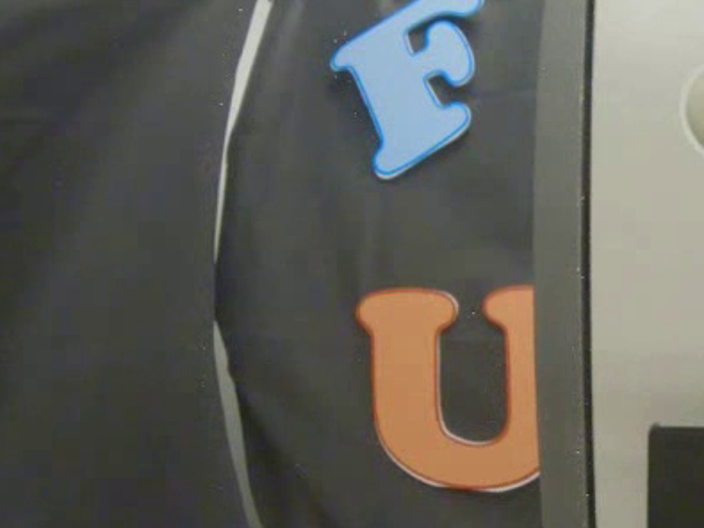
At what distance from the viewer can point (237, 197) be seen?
3.501 ft

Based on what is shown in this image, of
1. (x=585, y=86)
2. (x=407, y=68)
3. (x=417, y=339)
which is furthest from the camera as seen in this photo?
(x=407, y=68)

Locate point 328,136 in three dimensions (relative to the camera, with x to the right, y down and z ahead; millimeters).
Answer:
(-56, -245, 997)

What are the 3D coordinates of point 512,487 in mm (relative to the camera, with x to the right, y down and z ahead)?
(176, 302, 625)

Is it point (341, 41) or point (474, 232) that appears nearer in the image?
point (474, 232)

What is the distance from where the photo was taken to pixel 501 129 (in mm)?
807

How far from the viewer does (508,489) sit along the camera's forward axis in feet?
2.059

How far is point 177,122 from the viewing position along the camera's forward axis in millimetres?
1056

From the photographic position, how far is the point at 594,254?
0.548 feet

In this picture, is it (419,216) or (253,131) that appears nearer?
(419,216)

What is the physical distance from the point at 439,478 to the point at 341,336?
10.89 inches

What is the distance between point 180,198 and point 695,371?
0.994m

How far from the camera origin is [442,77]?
0.899m

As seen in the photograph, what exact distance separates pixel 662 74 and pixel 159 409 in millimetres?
915

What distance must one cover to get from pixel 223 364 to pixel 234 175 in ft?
1.251

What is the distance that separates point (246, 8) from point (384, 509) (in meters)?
1.138

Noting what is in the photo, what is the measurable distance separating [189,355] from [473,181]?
550mm

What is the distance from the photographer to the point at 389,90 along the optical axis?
952mm

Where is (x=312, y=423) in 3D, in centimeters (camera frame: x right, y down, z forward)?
(-6.9, 25.9, 84.9)

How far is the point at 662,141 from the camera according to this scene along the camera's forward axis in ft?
0.518

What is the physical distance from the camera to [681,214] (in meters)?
0.152

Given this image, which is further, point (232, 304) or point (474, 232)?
point (232, 304)

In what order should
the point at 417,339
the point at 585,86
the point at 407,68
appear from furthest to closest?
the point at 407,68 → the point at 417,339 → the point at 585,86
